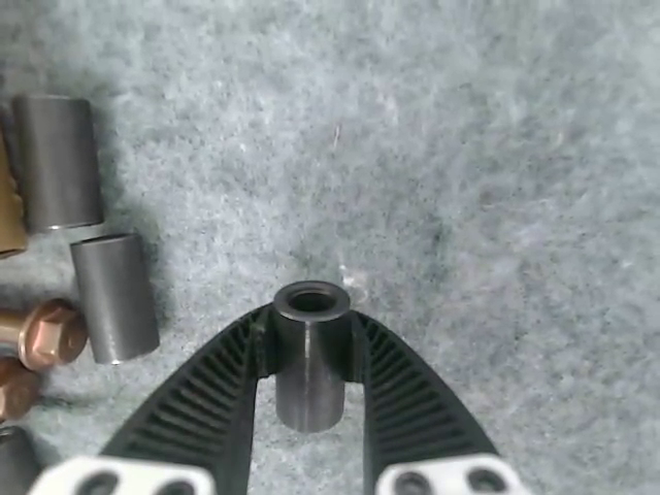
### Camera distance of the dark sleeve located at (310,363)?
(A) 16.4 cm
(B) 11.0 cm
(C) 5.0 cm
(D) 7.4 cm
B

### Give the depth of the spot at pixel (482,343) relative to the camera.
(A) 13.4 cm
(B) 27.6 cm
A

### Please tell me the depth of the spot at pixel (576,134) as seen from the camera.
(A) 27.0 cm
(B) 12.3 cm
B

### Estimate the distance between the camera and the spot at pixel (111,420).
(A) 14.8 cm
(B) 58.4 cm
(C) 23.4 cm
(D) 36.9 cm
A

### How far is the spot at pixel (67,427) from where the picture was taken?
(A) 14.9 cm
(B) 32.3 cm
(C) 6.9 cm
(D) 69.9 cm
A

